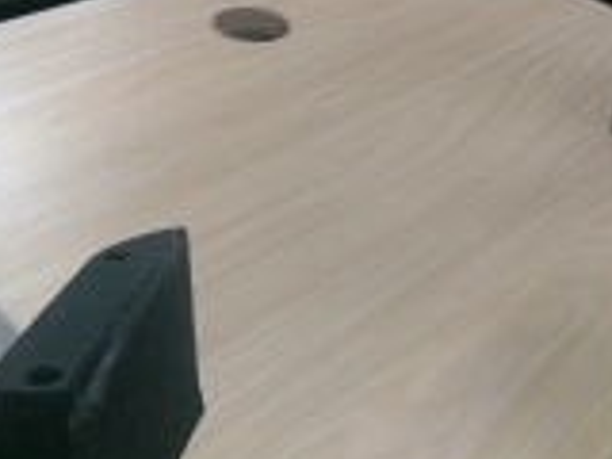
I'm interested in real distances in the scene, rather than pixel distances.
What's the distance between pixel [74, 223] and pixel [281, 246]?
Answer:
About 0.091 metres, straight-line.
How far into the scene is pixel [415, 212], counting from the camera?
Answer:
The depth is 0.400 metres.
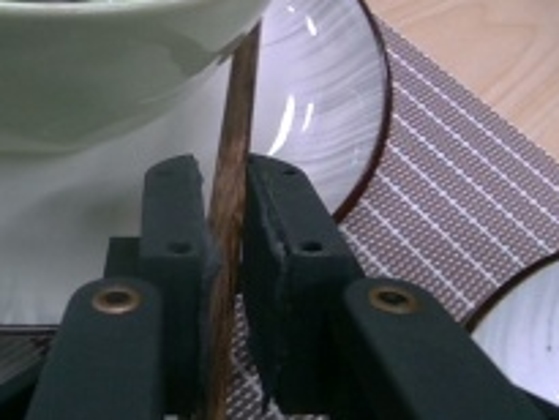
What's the distance between pixel [489, 165] and pixel [361, 249]?
Answer:
About 0.065 metres, straight-line.
How far into the scene is pixel [489, 165], counting from the camera?
Answer:
The depth is 0.208 metres.
